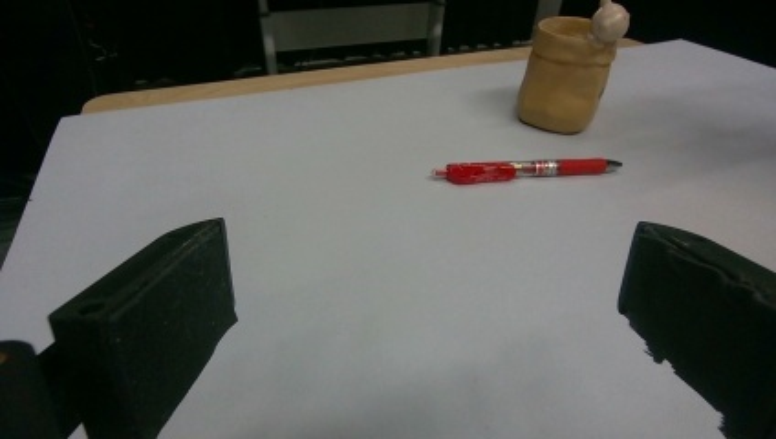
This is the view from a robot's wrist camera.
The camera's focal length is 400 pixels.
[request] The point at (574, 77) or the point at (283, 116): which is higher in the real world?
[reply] the point at (574, 77)
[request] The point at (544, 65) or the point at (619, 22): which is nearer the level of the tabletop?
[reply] the point at (544, 65)
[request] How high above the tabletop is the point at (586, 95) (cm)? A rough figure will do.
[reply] about 4 cm
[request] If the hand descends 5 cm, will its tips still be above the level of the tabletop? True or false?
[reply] true
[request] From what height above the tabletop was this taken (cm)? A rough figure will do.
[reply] about 16 cm
